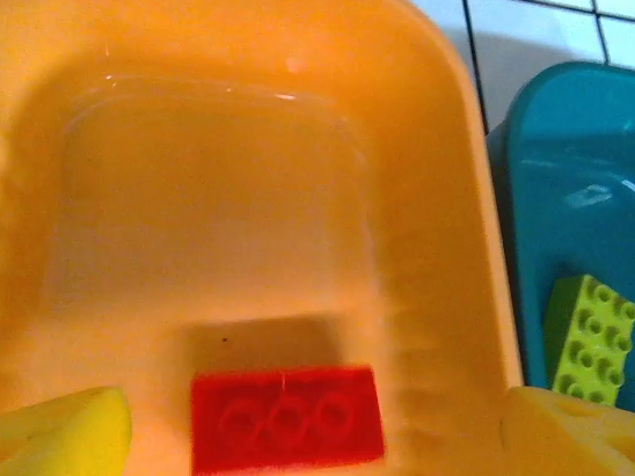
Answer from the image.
In this photo, of the red brick at pixel (287,419) and the orange tray at pixel (230,193), the more distant one is the orange tray.
Seen from the camera, of the surface at (369,151) and the surface at (477,169) the further one is the surface at (369,151).
The distance between the lens and the surface at (439,64) is 6 inches.
Looking at the surface at (367,46) and the surface at (506,337), what sits nearer the lens is the surface at (506,337).
From where the picture was taken, the surface at (534,48) is about 11 inches away.
From the lens, the surface at (404,180) is about 8 inches away.
